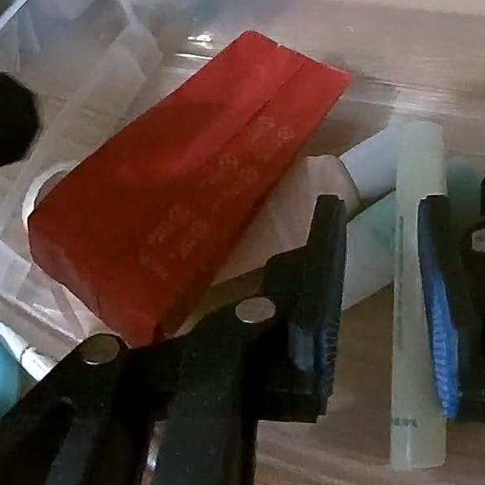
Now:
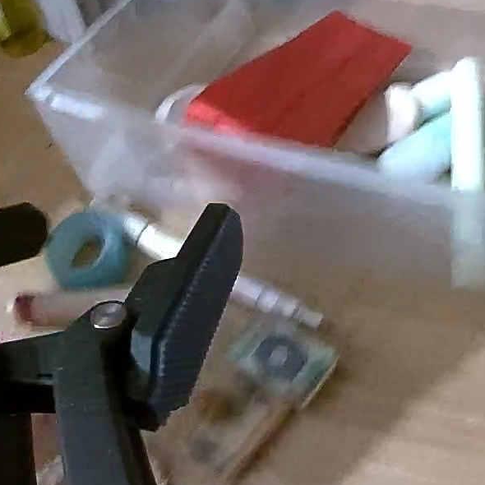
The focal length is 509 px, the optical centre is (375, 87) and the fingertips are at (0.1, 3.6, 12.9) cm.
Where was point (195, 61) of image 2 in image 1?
[91, 104]
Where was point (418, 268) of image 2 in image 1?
[342, 440]
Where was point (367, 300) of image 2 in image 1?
[276, 478]
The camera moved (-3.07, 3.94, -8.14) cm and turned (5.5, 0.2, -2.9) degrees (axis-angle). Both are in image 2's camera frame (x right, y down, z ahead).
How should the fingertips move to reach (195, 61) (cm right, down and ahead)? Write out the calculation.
In image 1: (91, 104)
Lens distortion: too large to triangulate
Depth ≈ 28.7 cm
Right of the camera ≈ -10.7 cm
Down from the camera ≈ -1.6 cm
Offset = (right, down, depth) - fingertips = (-10.7, -1.6, 28.7) - (0.1, 3.6, 12.9) = (-10.8, -5.2, 15.8) cm
Between the fingers? no
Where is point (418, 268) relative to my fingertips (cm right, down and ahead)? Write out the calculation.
In image 1: (342, 440)
Lens distortion: too large to triangulate
Depth ≈ 18.2 cm
Right of the camera ≈ 1.6 cm
Down from the camera ≈ 6.8 cm
Offset = (right, down, depth) - fingertips = (1.6, 6.8, 18.2) - (0.1, 3.6, 12.9) = (1.5, 3.2, 5.3) cm
Between the fingers? no
